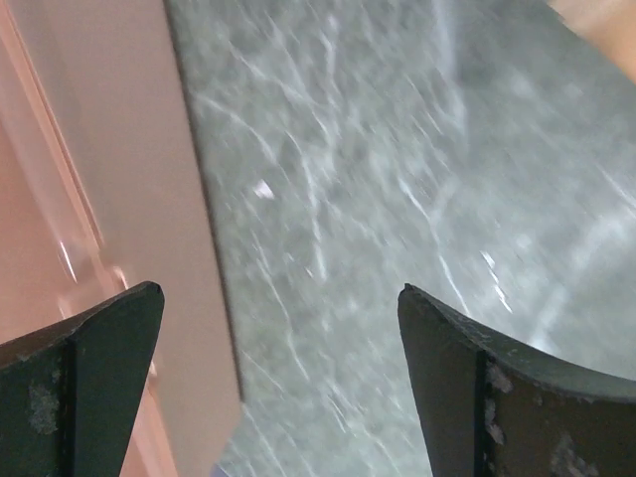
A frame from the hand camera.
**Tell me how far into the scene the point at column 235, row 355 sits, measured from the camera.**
36.6 cm

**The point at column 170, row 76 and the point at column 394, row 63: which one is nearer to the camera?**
The point at column 394, row 63

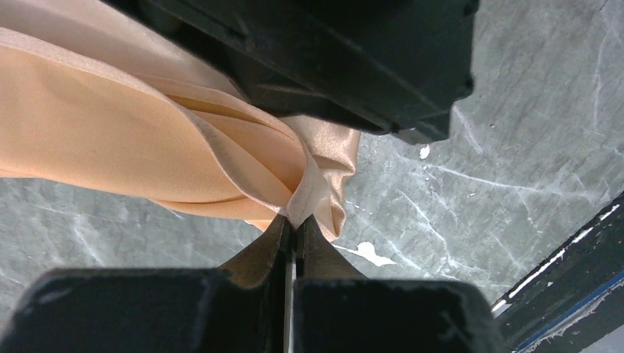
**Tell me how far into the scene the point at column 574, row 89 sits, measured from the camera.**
16.1 cm

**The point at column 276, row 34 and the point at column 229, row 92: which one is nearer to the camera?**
The point at column 276, row 34

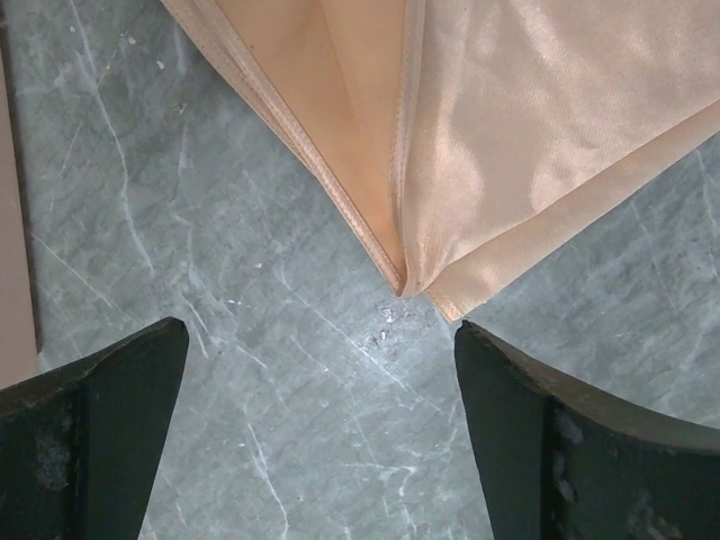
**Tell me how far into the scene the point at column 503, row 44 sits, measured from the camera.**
21.0 cm

